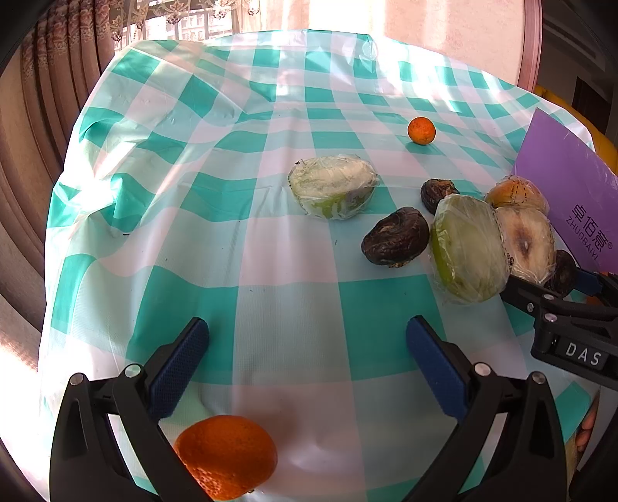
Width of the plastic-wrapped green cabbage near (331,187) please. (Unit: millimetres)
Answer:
about 53 mm
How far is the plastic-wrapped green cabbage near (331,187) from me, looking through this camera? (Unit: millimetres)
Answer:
about 135 mm
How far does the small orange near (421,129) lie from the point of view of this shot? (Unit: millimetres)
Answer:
about 243 mm
